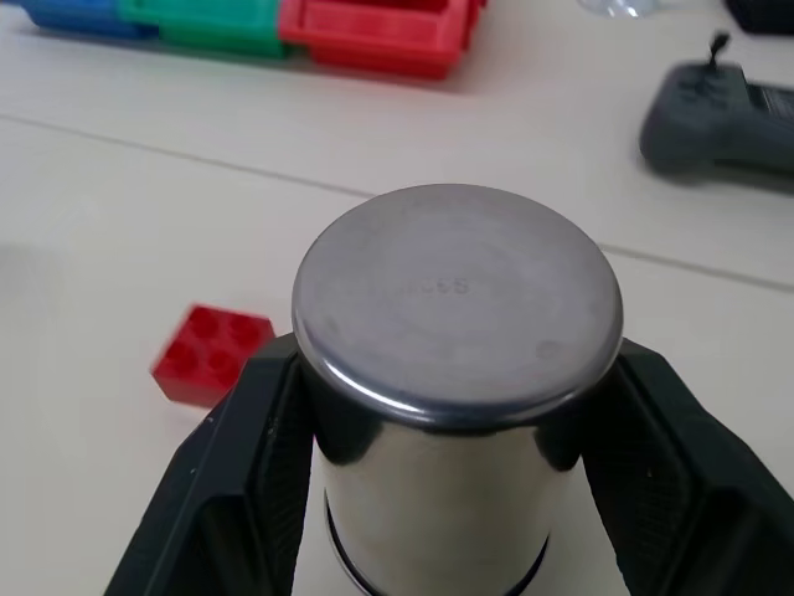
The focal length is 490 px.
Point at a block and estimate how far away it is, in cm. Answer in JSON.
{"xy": [196, 369], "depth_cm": 15.4}
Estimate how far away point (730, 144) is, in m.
0.22
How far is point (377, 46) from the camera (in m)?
0.28
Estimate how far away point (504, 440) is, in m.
0.06
